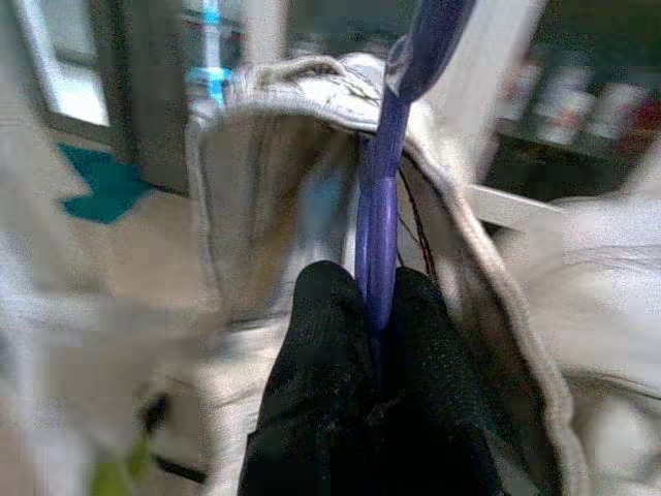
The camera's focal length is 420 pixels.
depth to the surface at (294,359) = 6.4 centimeters
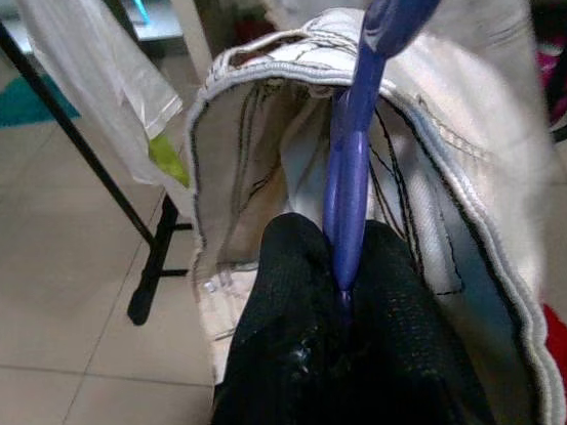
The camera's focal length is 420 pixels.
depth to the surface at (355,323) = 6.7 centimeters
